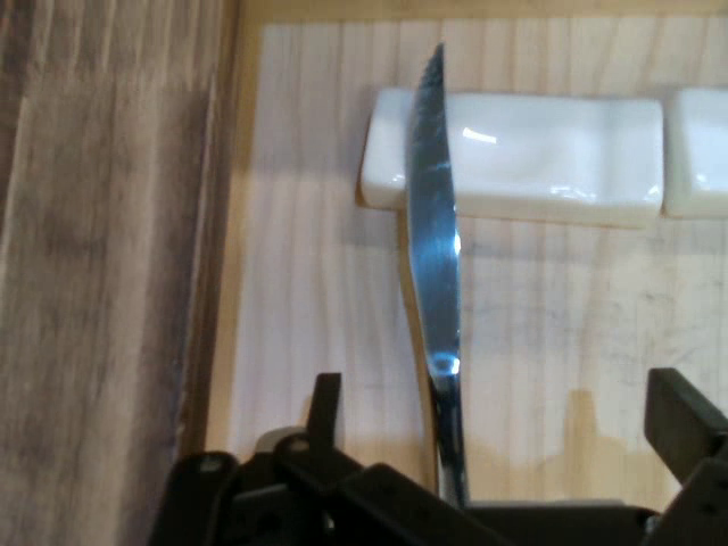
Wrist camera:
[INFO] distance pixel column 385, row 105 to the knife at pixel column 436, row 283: 2.8 inches.
